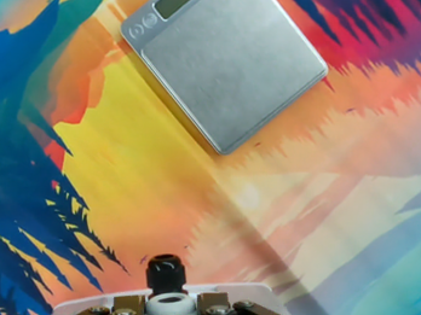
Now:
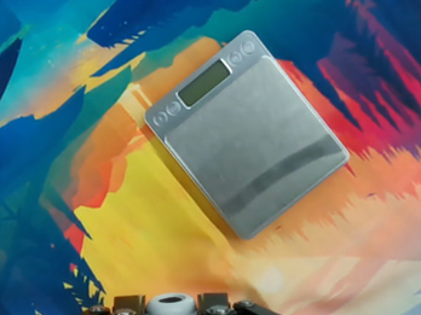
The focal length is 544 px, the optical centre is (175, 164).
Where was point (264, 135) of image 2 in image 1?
[242, 48]
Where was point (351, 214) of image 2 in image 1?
[330, 129]
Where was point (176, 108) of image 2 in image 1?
[152, 20]
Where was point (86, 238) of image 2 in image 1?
[67, 154]
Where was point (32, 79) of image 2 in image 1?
out of view
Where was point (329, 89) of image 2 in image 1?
[308, 3]
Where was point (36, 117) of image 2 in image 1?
[11, 31]
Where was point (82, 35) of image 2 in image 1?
out of view
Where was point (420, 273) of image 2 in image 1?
[399, 189]
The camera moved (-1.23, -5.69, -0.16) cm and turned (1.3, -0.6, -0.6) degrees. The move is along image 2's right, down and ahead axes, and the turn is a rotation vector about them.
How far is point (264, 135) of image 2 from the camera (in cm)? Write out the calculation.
In image 1: (242, 48)
Lens distortion: small
Corrected for the turn = (242, 48) rotated by (-1.3, 0.6, 0.6) degrees = (249, 61)
Shift in y = 61 - 135 = -74 px
Pixels from centre = 61 - 164 = -103 px
Depth = (focal length × move down - pixels from centre × move ahead) / shift = (544 × (-5.69) - (-103) × (-0.16)) / (-74) = (-3095.36 - 16.48) / (-74) = -3111.84 / (-74) = 42.1 cm
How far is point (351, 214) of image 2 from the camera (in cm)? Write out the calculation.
In image 1: (330, 129)
Lens distortion: small
Corrected for the turn = (330, 129) rotated by (-1.3, 0.6, 0.6) degrees = (336, 143)
Shift in y = 143 - 214 = -71 px
Pixels from centre = 143 - 164 = -21 px
Depth = (focal length × move down - pixels from centre × move ahead) / shift = (544 × (-5.69) - (-21) × (-0.16)) / (-71) = (-3095.36 - 3.36) / (-71) = -3098.72 / (-71) = 43.6 cm
